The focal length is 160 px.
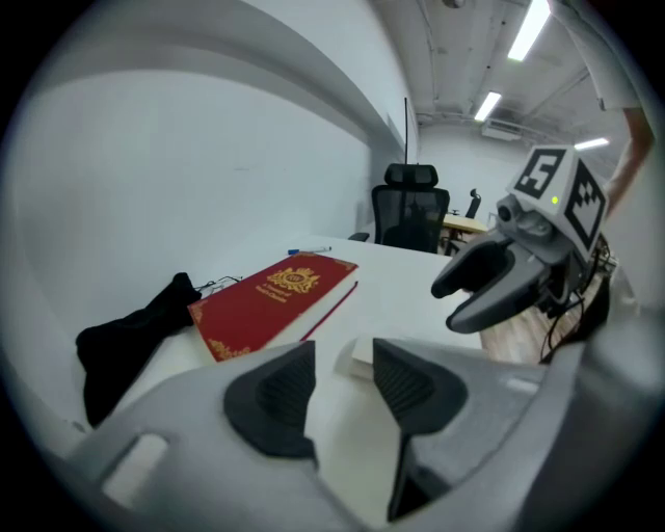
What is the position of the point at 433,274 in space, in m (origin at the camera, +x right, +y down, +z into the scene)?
(0.242, 0.026, 0.353)

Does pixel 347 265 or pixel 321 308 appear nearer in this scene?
pixel 321 308

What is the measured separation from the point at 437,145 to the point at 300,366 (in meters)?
4.92

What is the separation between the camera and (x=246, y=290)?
0.792ft

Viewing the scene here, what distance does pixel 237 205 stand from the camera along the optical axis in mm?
383

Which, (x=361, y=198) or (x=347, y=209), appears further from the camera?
(x=361, y=198)

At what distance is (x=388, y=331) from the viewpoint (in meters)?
0.21

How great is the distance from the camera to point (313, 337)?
21.1 cm

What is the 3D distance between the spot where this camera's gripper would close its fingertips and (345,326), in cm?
12.6

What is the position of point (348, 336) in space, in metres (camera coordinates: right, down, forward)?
(0.017, 0.103, 0.213)

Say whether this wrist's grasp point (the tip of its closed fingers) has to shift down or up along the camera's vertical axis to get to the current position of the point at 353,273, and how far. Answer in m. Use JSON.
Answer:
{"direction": "up", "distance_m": 0.035}

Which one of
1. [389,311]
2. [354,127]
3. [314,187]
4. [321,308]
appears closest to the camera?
[321,308]

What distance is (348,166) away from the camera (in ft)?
2.78

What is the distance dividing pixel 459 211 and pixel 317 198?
4058 millimetres

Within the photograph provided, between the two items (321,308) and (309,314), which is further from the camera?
(321,308)

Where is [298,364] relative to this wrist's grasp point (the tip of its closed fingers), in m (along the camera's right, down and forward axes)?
(-0.028, 0.000, -0.035)

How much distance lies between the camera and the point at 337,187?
2.611 ft

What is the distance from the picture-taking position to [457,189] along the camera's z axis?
3024 mm

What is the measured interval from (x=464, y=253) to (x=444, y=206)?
92.9 centimetres

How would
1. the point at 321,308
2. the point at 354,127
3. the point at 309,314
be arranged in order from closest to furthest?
the point at 309,314 < the point at 321,308 < the point at 354,127

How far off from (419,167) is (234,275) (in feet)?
3.65

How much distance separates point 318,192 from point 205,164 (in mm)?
474

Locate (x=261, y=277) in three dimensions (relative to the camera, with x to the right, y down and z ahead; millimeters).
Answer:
(-143, 26, 280)

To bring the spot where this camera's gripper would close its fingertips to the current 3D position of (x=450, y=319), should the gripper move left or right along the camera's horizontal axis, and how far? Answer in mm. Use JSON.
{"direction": "right", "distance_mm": 94}

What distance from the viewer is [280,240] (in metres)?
0.55

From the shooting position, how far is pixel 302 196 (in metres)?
0.60

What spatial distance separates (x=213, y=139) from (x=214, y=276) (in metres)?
0.36
